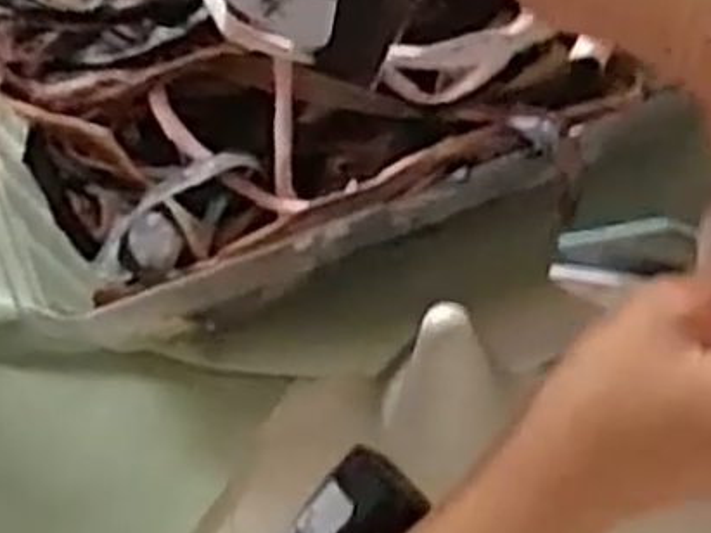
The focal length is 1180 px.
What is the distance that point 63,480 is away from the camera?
584mm

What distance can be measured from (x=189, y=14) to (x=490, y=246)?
177mm

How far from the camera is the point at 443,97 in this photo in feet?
1.733

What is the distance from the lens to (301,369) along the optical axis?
22.70 inches

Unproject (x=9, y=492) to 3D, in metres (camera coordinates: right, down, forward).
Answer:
(-0.164, 0.109, 0.584)

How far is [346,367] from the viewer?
1.881ft

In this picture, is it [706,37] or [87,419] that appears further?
[87,419]

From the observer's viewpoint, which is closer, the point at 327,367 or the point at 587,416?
the point at 587,416

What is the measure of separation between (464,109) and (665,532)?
0.223 m

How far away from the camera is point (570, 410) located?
31.0 centimetres

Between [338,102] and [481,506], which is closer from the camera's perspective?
[481,506]

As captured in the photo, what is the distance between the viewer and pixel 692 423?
0.299 meters

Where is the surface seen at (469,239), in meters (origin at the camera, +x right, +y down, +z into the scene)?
(0.058, -0.013, 0.591)

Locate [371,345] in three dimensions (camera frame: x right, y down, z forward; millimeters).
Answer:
(8, 39, 573)

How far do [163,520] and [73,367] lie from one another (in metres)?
0.089

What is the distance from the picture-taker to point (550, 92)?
0.526 metres

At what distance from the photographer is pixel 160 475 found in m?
0.579

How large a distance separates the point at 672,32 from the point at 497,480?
0.438 ft

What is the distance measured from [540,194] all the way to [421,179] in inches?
3.98

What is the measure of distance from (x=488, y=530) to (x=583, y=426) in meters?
0.039

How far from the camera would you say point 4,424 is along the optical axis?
0.594m
